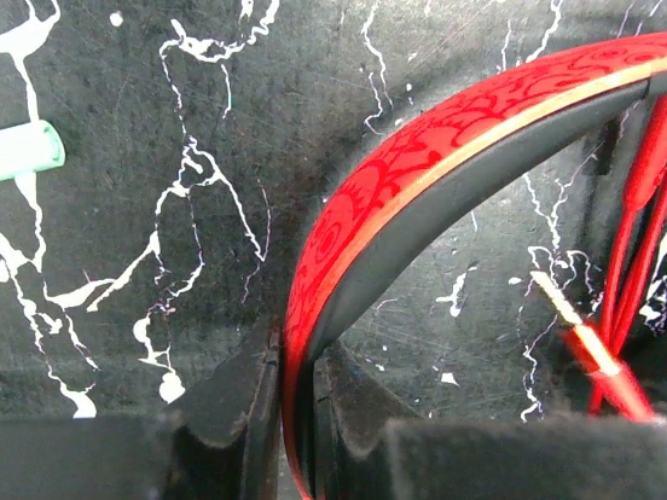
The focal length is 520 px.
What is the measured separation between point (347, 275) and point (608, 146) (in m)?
0.096

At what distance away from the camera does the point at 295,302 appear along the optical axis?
115 mm

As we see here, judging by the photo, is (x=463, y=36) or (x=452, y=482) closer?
(x=452, y=482)

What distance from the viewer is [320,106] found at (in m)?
0.139

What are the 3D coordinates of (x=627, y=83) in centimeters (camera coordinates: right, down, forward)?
(5.1, -2.9, 9.4)

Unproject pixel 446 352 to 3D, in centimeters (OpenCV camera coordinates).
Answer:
(3.9, 3.5, 18.1)

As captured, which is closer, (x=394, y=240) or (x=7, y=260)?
(x=394, y=240)

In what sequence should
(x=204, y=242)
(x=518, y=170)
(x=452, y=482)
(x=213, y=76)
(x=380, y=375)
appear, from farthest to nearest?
(x=380, y=375) > (x=204, y=242) > (x=213, y=76) > (x=518, y=170) > (x=452, y=482)

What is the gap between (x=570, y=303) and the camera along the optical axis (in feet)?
0.579

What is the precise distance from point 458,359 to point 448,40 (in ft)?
0.342

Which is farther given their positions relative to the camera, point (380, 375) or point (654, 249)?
point (380, 375)

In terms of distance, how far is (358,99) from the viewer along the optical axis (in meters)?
0.139

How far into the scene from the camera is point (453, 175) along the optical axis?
0.097 m

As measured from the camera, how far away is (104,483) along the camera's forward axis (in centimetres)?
3.0

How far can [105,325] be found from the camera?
164 millimetres

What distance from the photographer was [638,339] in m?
0.186

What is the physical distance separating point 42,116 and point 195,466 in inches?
4.88

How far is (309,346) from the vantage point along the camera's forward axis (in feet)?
0.354

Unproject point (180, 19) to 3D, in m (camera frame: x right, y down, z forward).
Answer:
(-0.037, -0.056, 0.126)

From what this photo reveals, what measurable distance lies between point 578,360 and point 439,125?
0.412ft

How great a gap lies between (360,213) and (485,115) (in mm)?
29

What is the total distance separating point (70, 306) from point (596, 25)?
0.553 feet

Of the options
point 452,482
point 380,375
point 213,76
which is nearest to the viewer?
point 452,482
